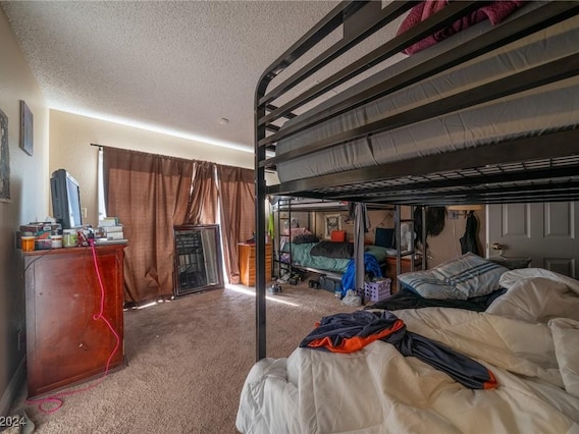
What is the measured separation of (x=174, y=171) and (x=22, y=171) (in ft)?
5.64

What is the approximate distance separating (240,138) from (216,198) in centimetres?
111

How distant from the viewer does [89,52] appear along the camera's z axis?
181 centimetres

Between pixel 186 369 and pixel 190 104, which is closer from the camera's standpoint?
pixel 186 369

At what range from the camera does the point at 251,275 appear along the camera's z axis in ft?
13.0

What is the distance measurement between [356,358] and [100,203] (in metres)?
3.62

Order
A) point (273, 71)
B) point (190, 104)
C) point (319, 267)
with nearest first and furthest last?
point (273, 71) → point (190, 104) → point (319, 267)

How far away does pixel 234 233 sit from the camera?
4159 mm

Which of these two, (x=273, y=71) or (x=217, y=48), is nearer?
(x=273, y=71)

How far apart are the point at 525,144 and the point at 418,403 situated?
0.75 m

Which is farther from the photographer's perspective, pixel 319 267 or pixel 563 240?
pixel 319 267

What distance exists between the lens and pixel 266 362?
3.40ft

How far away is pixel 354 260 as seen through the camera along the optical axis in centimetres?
321

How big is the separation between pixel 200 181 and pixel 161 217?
0.81 metres

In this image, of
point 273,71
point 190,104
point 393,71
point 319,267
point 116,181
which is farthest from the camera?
point 319,267

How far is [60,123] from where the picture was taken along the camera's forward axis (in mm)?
2785

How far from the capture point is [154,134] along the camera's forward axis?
3.42m

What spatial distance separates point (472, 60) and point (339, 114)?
42 centimetres

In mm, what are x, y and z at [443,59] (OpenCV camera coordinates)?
(398, -404, 568)

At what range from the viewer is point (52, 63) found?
196cm

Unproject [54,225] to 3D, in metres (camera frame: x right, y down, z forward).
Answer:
(-1.68, 0.06, 1.65)

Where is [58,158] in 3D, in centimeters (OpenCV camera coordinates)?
(-278, -71, 280)

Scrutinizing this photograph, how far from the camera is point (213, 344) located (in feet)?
6.90
